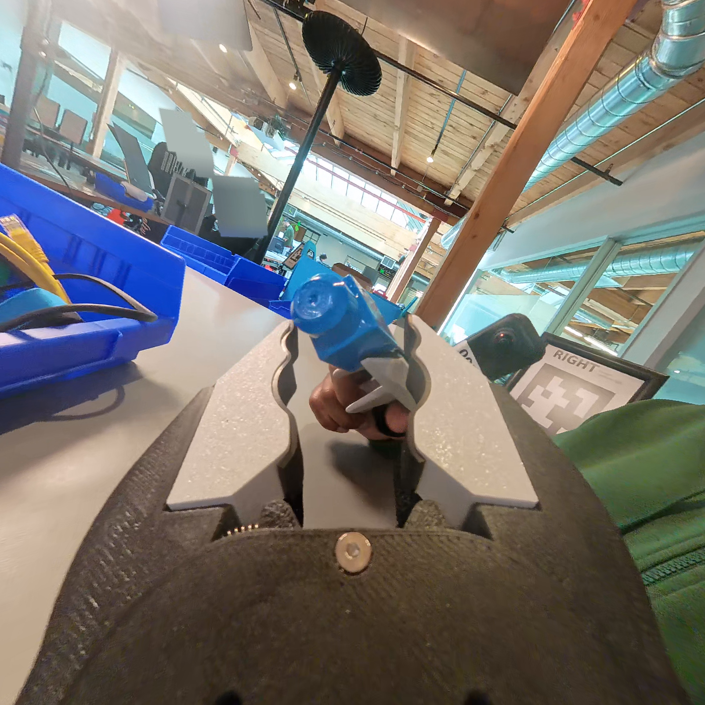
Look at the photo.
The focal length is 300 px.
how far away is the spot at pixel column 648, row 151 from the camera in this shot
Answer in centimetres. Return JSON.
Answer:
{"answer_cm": 257.8}
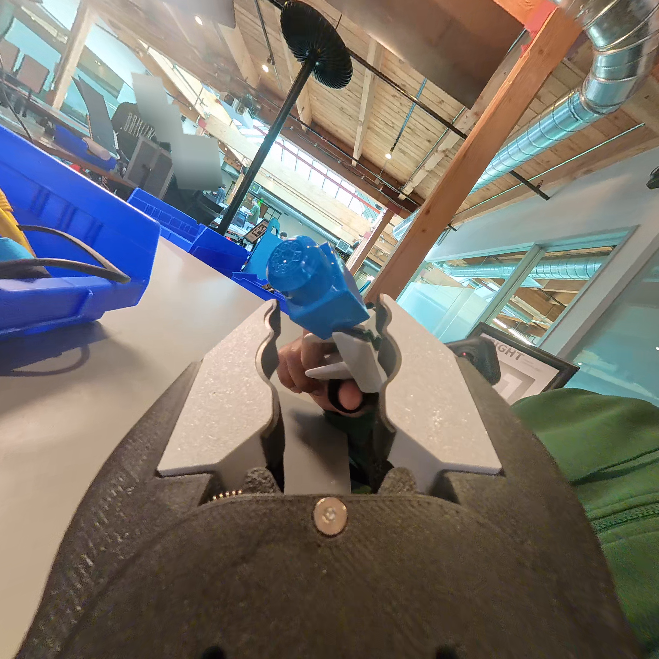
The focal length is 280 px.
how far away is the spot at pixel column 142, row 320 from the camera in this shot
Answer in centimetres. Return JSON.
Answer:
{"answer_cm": 29.3}
